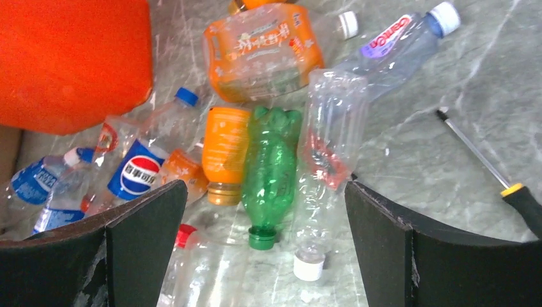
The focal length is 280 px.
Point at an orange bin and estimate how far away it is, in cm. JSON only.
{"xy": [76, 45], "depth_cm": 33.7}
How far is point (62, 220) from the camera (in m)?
0.398
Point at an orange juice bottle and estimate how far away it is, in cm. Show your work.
Pixel: (226, 132)
Edge pixels: (217, 204), (230, 107)
Apparent size = √((230 - 217)² + (204 - 107)²) = 98 px
Real size ≈ 11.4 cm
Distance = focal length × real size / apparent size = 280 × 11.4 / 98 = 32.6 cm
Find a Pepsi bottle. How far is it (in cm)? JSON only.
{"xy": [170, 126], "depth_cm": 37.8}
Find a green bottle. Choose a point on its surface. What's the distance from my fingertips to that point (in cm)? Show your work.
Where the fingertips would meet: pixel (265, 187), depth ≈ 14.9 cm
Green bottle: pixel (268, 190), depth ≈ 29.7 cm
Forward = object depth - fingertip depth = 29.7 - 14.9 = 14.8 cm
Right of the fingertips ≈ -0.3 cm
Down from the fingertips ≈ 2.2 cm
Straight-line distance = √(forward² + right² + down²) = √(14.8² + (-0.3)² + 2.2²) = 15.0 cm
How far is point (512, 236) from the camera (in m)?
0.256
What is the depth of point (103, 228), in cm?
8.1
